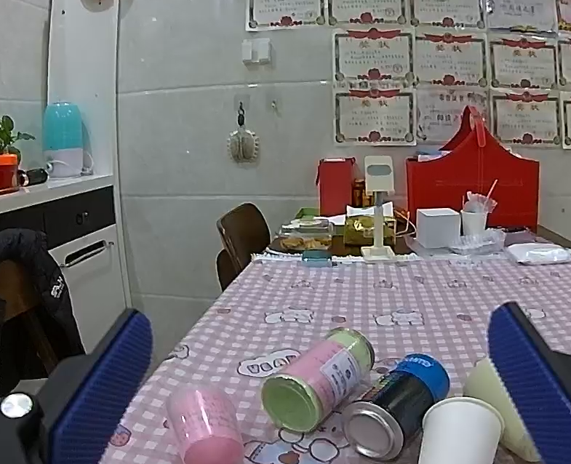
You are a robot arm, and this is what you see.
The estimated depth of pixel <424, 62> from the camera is 1398 millimetres.
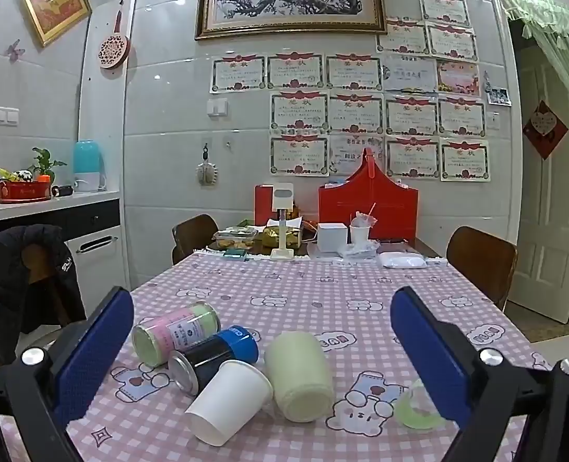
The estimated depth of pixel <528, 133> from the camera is 1862 millimetres.
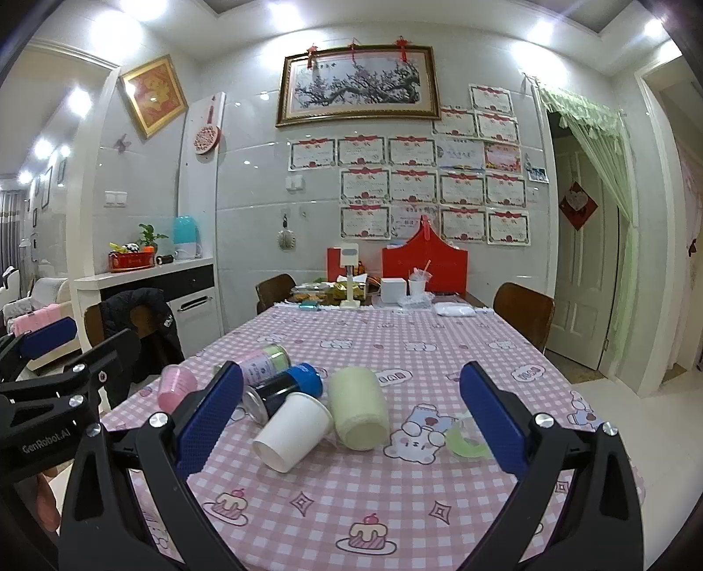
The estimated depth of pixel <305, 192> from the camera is 1486 millimetres.
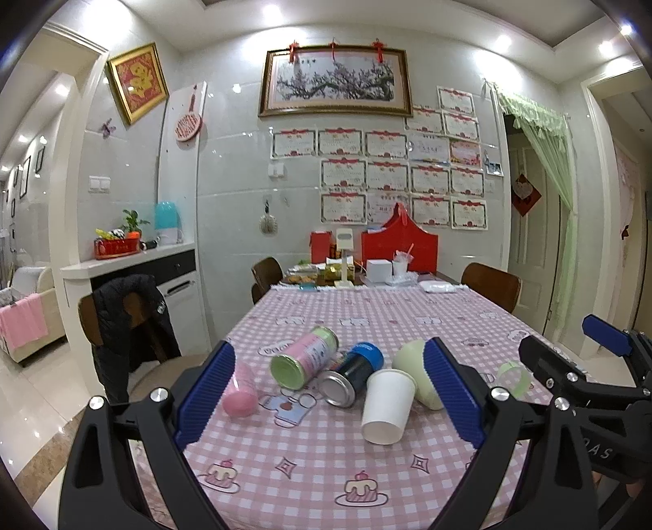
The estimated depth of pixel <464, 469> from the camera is 198 millimetres.
